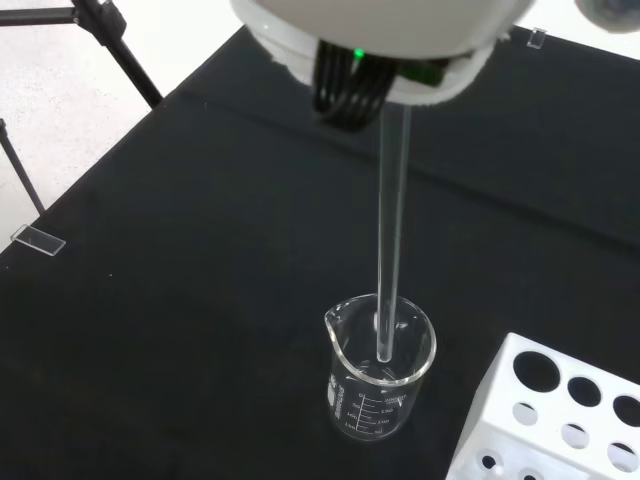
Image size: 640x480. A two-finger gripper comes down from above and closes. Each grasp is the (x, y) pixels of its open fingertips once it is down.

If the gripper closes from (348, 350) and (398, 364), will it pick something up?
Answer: No

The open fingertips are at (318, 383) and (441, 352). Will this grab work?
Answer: Yes

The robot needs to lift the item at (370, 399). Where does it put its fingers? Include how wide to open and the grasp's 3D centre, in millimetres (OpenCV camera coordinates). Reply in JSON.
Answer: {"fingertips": [[310, 339], [438, 375]], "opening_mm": 90, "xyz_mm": [35, 80, 419]}

